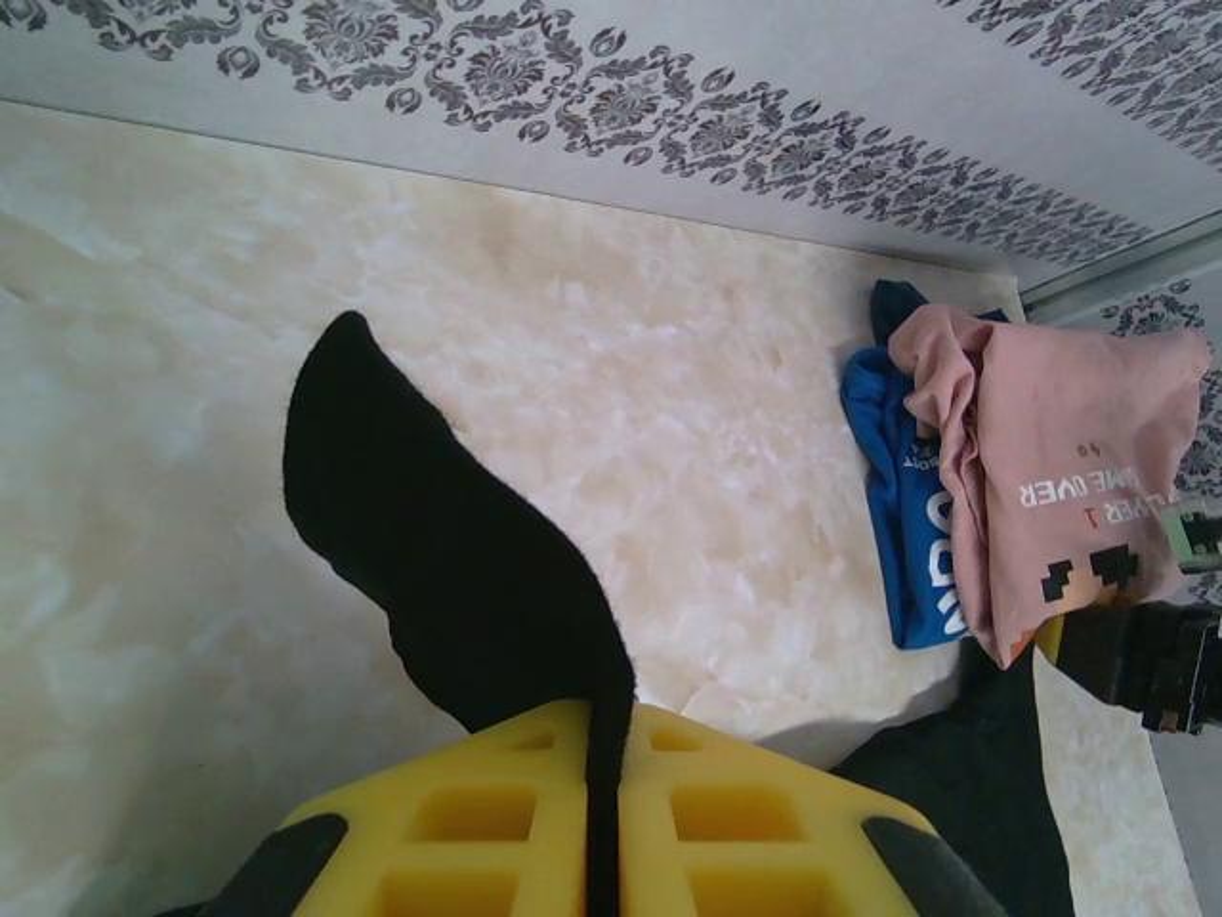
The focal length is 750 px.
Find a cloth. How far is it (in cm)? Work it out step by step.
Pixel: (1066, 428)
Edge pixels: (1016, 653), (1051, 328)
Size in pixels = √((1051 - 1016)² + (653 - 328)²) = 327 px
True size ≈ 19.8 cm
Depth = focal length × true size / size in pixels = 750 × 19.8 / 327 = 45.4 cm
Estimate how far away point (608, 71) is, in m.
0.300
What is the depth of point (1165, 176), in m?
0.524
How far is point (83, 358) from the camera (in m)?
0.244
